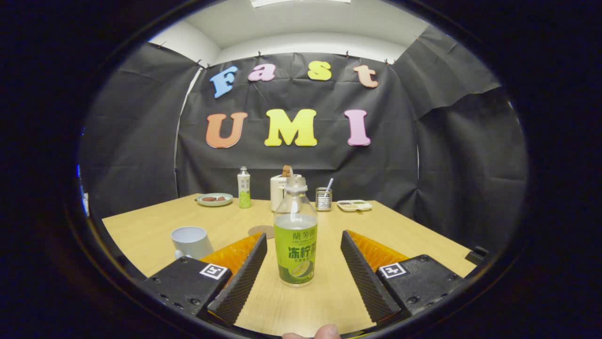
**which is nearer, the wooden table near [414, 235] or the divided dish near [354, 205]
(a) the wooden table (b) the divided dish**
a

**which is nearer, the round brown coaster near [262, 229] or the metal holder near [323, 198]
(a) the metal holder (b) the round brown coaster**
b

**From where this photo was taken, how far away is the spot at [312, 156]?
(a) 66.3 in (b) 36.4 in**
b

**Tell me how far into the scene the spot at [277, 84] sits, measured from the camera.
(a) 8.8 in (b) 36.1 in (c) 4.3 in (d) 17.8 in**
b

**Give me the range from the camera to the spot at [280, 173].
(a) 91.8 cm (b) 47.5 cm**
a

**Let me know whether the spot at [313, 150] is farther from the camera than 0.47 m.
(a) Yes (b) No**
a

